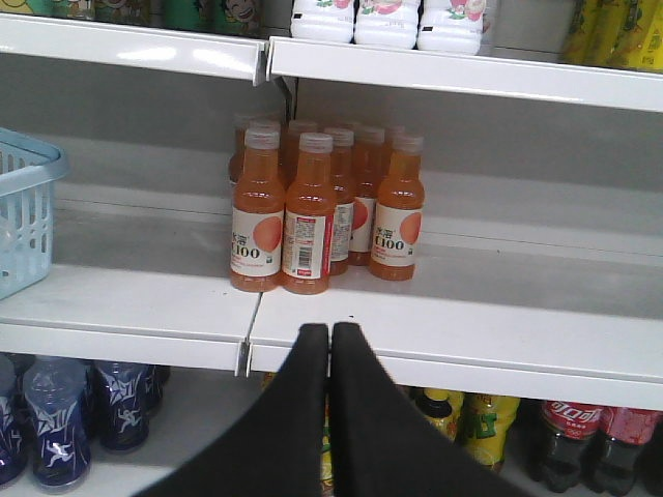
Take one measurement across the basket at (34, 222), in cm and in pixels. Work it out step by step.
Actual size ≈ 16.8 cm
Edge pixels: (34, 140), (34, 282)
Apparent size = 282 − 140 = 142 px
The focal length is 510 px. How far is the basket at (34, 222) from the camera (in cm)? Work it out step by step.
Depth = focal length × actual size / apparent size = 510 × 16.8 / 142 = 60.3 cm
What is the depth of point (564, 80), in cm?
43.1
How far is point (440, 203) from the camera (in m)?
0.855
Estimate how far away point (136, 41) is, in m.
0.429
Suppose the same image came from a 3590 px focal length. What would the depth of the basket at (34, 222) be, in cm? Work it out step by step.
Depth = focal length × actual size / apparent size = 3590 × 16.8 / 142 = 424.7 cm
